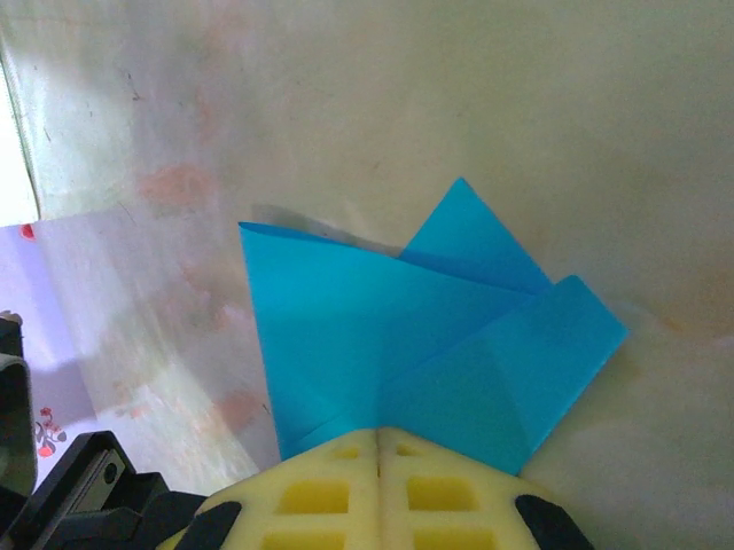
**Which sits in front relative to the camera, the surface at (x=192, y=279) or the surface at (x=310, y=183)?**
Going with the surface at (x=310, y=183).

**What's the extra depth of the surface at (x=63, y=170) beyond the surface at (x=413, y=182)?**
I'd say 21.1 cm.

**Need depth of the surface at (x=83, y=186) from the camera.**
I'd say 25.2 cm.

